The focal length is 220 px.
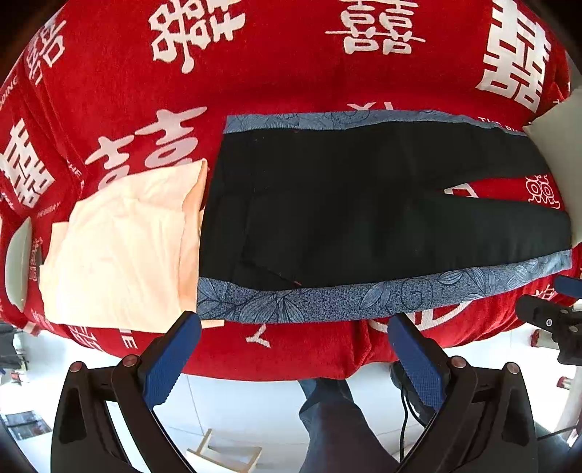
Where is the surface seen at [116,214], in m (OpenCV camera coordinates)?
(-0.363, -0.069, 0.353)

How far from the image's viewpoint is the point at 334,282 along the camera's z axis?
0.919 ft

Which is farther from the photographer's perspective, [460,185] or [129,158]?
[129,158]

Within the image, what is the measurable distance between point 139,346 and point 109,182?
1.311 ft

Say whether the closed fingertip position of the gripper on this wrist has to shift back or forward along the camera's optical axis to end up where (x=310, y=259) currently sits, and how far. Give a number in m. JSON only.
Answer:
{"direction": "forward", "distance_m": 0.158}

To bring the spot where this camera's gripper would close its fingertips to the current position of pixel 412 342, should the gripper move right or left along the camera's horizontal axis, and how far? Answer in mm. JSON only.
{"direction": "right", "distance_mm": 52}

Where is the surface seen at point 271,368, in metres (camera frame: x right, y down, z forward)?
(-0.033, 0.182, 0.306)

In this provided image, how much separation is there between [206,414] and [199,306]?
876 mm

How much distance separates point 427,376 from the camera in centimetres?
6.5

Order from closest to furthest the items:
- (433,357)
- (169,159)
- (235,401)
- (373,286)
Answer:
(433,357)
(373,286)
(169,159)
(235,401)

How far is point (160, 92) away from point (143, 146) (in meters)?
0.156

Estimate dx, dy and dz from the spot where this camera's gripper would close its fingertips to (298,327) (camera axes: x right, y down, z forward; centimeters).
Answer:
(0.8, 7.3, 16.4)

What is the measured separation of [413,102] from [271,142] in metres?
0.331

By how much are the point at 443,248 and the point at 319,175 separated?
0.215 m

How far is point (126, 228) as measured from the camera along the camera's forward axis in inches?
13.33

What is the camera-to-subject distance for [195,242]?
1.029 feet

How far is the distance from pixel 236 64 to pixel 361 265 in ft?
1.330

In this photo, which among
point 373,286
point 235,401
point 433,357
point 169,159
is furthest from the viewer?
point 235,401

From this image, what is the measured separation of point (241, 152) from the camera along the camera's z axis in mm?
347

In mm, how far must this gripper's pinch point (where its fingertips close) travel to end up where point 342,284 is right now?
161

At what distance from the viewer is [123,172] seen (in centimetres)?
40.6

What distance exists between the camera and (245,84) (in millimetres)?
345

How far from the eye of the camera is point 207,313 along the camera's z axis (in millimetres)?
251

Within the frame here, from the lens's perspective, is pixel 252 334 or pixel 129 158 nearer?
pixel 252 334

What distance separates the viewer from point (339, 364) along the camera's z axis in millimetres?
303

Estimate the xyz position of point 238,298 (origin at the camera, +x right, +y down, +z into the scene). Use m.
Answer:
(-0.068, 0.063, 0.271)
